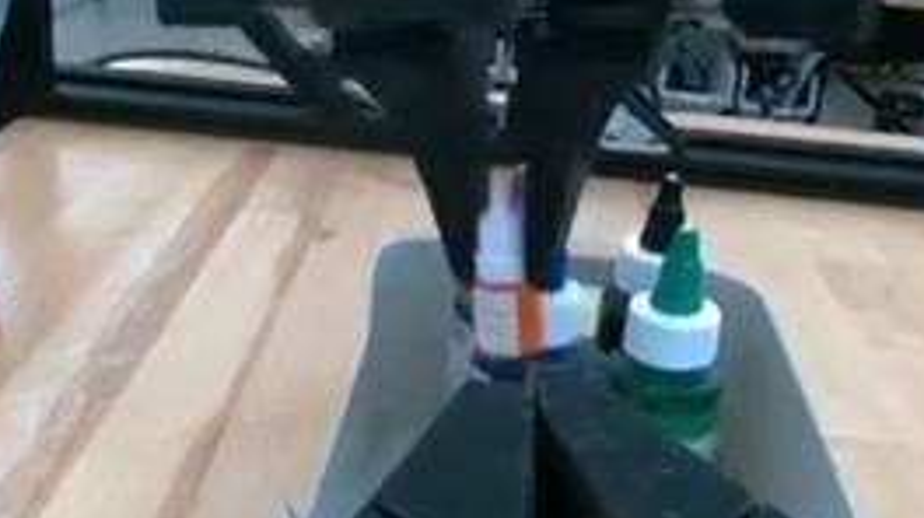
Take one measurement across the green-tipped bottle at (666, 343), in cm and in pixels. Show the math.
Real span ≈ 2.7 cm
Endpoints: (624, 343), (719, 343)
Apparent span = 719 − 624 = 95 px
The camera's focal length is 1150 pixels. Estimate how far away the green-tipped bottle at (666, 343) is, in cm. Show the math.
Distance = focal length × real span / apparent span = 1150 × 2.7 / 95 = 32.7 cm
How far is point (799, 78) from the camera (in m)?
2.267
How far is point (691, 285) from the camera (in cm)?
33.7
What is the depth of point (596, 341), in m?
0.367
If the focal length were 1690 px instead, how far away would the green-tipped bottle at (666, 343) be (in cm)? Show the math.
Distance = focal length × real span / apparent span = 1690 × 2.7 / 95 = 48.0 cm
